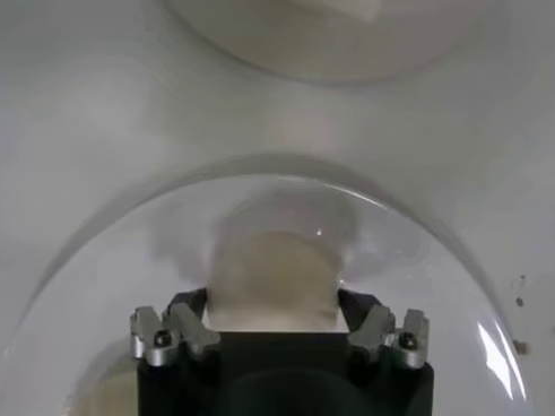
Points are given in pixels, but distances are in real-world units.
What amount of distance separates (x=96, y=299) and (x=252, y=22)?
8.43 inches

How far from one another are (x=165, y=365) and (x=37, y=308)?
11.4 centimetres

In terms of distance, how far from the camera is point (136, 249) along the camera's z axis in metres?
0.223

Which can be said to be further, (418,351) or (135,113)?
(135,113)

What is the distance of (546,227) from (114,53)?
33.0cm

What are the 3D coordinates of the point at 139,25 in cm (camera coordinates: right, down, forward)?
(-10.1, -13.3, 26.7)

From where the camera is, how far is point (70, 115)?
0.250 meters

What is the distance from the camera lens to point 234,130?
26.1 centimetres

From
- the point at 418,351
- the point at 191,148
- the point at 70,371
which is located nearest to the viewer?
the point at 418,351

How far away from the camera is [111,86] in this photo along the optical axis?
257mm

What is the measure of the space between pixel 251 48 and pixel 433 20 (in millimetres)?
139

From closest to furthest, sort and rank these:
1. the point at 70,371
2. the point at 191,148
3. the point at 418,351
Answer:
the point at 418,351 → the point at 70,371 → the point at 191,148

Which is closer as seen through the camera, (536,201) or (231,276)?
(231,276)

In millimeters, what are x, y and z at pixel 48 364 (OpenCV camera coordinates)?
(-132, 90, 206)

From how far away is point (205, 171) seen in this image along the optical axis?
253 millimetres

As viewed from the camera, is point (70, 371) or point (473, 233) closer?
point (70, 371)

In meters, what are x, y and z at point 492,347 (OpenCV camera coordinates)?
(0.136, 0.088, 0.243)

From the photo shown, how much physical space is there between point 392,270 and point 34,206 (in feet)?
0.780

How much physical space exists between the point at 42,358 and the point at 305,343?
15.6 cm

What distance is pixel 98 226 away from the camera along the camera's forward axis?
239 millimetres

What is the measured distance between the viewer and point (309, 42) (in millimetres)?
273

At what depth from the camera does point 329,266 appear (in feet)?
0.796

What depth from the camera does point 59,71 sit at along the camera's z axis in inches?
10.01
